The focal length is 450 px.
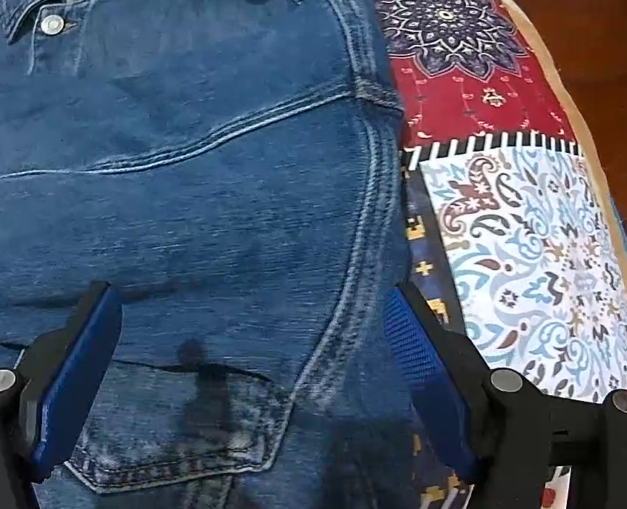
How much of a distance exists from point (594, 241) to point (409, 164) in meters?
0.114

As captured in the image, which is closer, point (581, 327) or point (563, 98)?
point (581, 327)

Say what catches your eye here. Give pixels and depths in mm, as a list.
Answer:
- pocket (183, 432): 141 mm
- patchwork quilt (501, 207): 200 mm
- wooden floor (588, 4): 1029 mm
- metal snap button (54, 24): 249 mm

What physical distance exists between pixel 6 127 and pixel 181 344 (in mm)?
186

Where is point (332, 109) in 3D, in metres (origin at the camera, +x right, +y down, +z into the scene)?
(0.009, -0.066, 0.197)

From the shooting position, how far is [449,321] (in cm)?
18.0

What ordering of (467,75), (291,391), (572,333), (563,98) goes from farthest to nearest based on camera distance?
(563,98)
(467,75)
(572,333)
(291,391)

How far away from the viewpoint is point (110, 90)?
0.236 meters

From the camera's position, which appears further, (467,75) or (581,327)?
(467,75)

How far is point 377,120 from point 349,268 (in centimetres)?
6.9

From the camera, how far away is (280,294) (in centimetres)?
17.8

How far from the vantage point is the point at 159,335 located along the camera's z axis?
6.67 inches

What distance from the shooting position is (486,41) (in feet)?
0.828

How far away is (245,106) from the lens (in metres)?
0.212

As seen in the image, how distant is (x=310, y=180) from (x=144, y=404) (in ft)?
0.377

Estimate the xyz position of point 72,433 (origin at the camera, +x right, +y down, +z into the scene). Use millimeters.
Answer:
(-45, 38, 75)

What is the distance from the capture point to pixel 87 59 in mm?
246

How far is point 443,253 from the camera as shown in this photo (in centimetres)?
19.3
